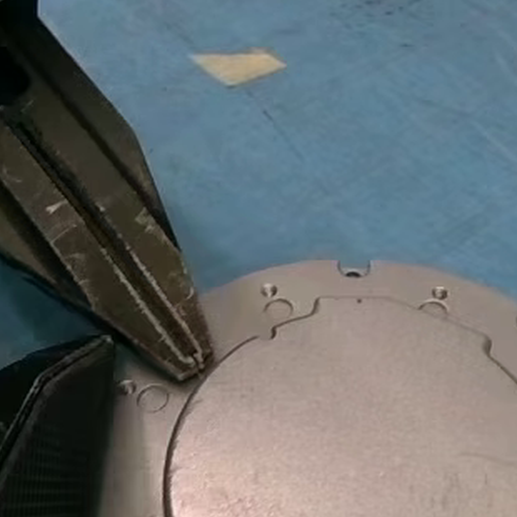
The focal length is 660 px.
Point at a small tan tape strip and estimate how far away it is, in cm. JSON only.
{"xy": [239, 64], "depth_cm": 24.2}
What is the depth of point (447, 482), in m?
0.083
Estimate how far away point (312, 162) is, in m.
0.201
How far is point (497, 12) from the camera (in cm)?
26.2
